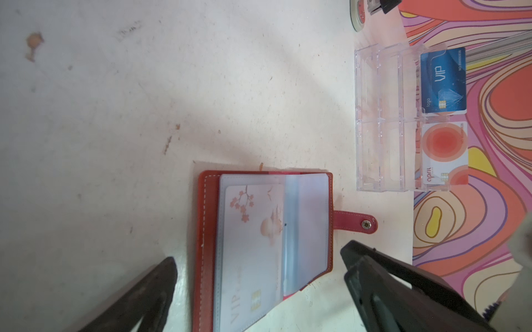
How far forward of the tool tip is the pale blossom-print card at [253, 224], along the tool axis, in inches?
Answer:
That'd be 1.3 in.
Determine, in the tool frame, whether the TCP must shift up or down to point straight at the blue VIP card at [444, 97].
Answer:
Go up.
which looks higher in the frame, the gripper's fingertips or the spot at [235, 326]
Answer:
The gripper's fingertips are higher in the frame.
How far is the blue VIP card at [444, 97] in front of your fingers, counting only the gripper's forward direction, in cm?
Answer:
21.5 cm from the fingertips.
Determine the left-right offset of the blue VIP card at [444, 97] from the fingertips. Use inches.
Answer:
About 10.2 in right, I think.
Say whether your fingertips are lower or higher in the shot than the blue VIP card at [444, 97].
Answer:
In the shot, the fingertips appear lower than the blue VIP card at [444, 97].
